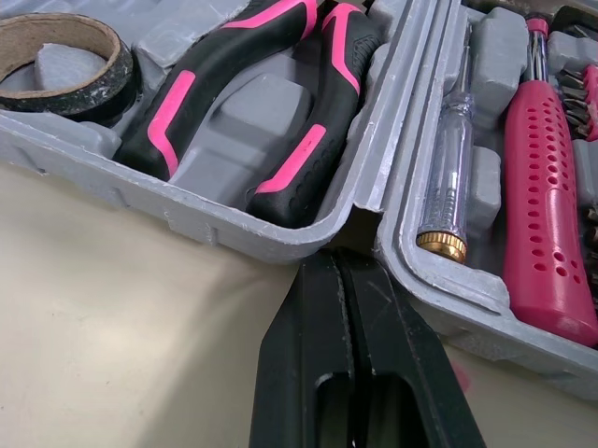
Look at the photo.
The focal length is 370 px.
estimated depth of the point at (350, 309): 7.0 cm.
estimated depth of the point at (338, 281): 7.7 cm.
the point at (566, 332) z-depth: 8.1 cm.
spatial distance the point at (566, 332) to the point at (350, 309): 5.1 cm.
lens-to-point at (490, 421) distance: 8.7 cm.
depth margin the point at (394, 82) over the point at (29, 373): 3.7 cm.
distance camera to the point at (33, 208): 9.2 cm.
